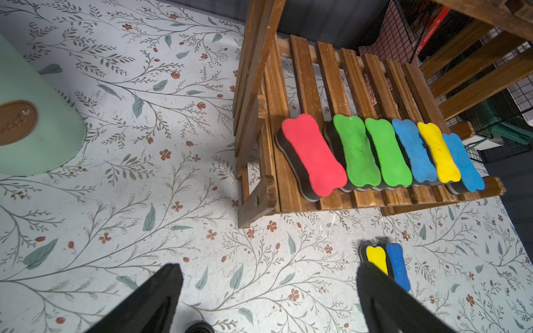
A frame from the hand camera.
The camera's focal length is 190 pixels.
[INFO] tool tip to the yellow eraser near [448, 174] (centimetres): 22
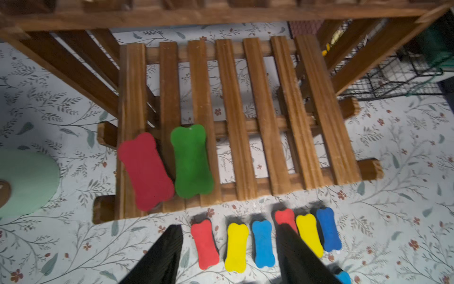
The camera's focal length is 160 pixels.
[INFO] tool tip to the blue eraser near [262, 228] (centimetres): 23
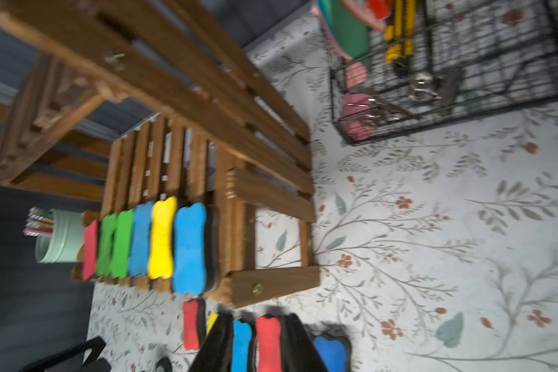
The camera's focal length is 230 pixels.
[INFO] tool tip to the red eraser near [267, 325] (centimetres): 23
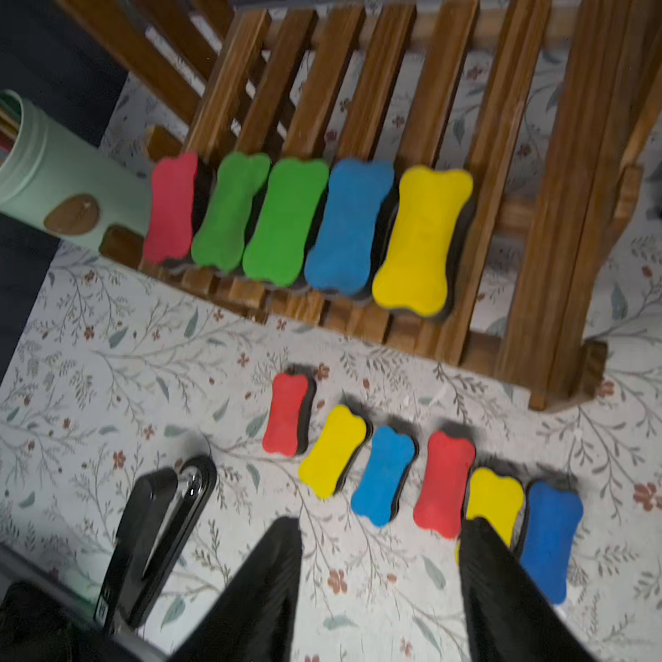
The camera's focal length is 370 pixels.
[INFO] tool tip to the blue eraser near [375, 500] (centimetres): 22
